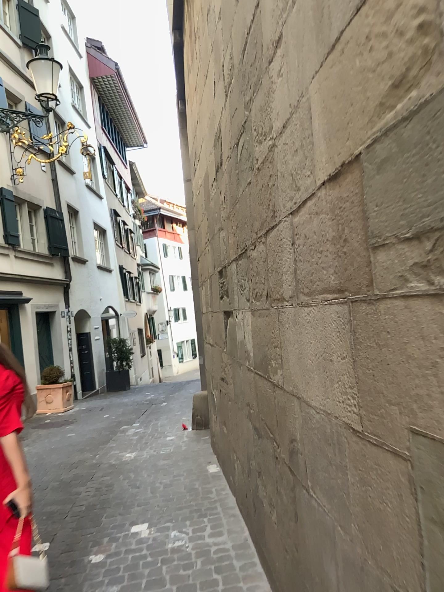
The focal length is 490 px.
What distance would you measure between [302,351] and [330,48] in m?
0.84

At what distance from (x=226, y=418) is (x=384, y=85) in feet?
10.1

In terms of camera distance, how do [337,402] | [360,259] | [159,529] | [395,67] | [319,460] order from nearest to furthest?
[395,67] → [360,259] → [337,402] → [319,460] → [159,529]

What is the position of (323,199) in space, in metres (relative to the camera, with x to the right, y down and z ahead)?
(0.26, -0.23, 1.25)

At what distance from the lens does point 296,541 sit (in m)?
1.77

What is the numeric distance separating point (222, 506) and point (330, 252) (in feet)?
8.86

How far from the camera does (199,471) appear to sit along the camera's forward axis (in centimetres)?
426

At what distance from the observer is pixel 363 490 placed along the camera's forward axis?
111 cm

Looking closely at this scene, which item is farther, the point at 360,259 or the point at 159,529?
the point at 159,529

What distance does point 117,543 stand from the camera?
3.05m

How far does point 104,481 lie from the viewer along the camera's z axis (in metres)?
4.34

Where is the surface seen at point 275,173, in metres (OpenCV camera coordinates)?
(0.19, -0.41, 1.74)

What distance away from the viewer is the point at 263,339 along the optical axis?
2104 millimetres

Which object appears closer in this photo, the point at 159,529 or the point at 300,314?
the point at 300,314

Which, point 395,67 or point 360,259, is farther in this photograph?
point 360,259

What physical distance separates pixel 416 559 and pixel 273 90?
4.65 feet

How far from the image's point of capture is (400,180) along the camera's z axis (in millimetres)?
862

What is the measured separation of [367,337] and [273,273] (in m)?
0.84

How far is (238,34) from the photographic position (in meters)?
2.36

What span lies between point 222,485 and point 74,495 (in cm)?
126

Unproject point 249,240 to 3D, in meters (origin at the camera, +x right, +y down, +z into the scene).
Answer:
(0.13, -0.23, 2.30)

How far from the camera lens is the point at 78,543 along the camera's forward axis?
3.16 meters

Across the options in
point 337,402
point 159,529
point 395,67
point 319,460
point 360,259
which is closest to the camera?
point 395,67
